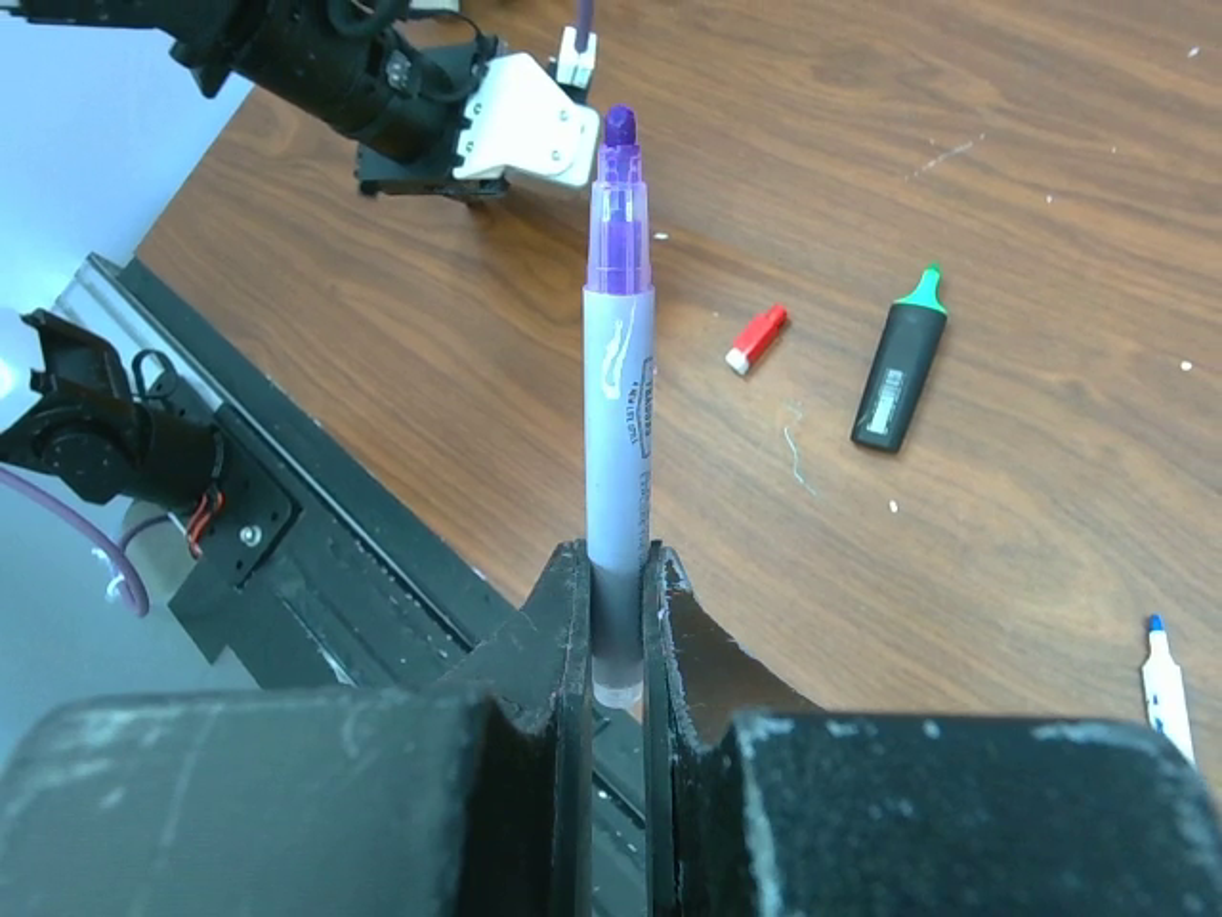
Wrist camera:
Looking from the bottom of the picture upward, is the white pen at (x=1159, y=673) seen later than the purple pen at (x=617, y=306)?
No.
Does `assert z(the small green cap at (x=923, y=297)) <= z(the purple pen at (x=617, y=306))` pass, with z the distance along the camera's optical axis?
No.
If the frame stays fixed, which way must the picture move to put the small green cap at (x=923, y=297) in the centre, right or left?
Left.
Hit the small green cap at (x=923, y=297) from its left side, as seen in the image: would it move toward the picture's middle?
No.
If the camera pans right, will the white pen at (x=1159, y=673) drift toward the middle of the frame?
Yes.
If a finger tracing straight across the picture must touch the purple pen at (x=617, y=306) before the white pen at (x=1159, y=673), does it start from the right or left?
Left.
